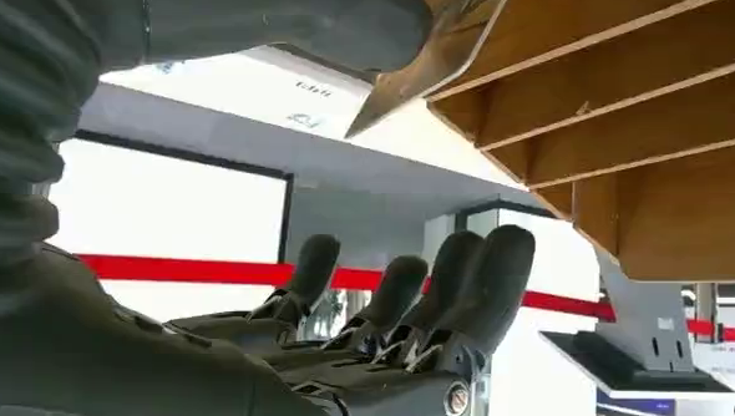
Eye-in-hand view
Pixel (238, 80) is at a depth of 13.1 in.
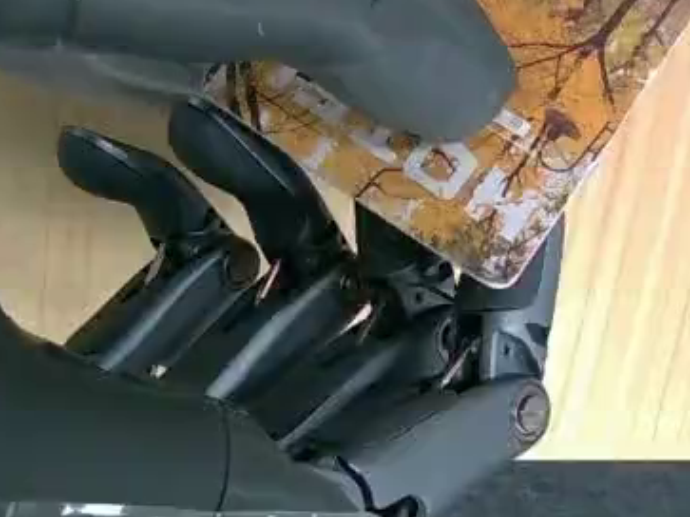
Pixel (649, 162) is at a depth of 8.2 in.
